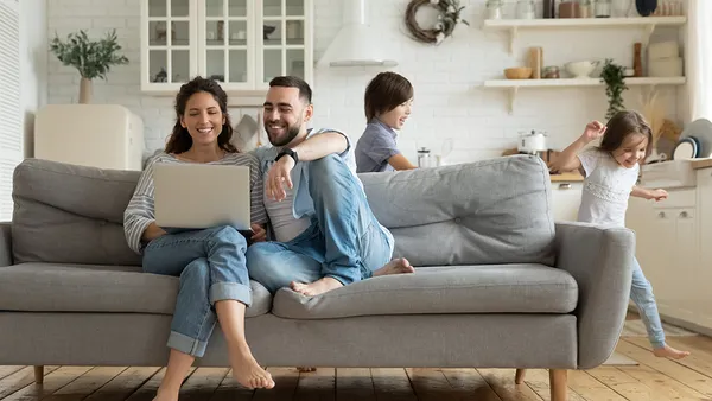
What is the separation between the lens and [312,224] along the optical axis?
2.74 m

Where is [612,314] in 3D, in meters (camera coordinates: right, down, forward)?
(0.73, 0.33, 2.43)

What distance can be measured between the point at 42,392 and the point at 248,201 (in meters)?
1.08

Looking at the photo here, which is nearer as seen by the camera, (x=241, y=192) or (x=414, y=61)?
(x=241, y=192)

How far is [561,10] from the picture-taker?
6066 mm

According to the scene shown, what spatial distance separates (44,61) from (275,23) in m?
1.72

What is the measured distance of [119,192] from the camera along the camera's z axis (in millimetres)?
2971

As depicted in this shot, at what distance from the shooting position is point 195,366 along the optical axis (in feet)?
8.00

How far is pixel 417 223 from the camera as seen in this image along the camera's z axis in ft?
9.75

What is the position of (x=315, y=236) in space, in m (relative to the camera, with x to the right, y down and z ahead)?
(-0.13, 0.12, 2.74)

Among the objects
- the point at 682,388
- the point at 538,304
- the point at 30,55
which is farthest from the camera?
the point at 30,55

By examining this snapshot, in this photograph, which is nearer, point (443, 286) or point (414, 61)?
point (443, 286)

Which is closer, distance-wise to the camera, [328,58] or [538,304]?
[538,304]

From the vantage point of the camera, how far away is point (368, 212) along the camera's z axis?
272 cm

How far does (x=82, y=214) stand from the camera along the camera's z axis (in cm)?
297

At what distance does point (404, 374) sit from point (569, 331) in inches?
39.6

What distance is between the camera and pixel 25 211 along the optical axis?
116 inches

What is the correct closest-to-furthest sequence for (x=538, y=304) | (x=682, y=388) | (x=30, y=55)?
(x=538, y=304) < (x=682, y=388) < (x=30, y=55)

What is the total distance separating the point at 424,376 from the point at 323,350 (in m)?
0.91

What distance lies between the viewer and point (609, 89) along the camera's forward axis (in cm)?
602

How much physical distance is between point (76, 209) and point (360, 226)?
1.03m

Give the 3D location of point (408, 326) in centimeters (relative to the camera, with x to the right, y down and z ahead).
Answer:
(15, 36, 245)

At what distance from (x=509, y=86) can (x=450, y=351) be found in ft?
12.8
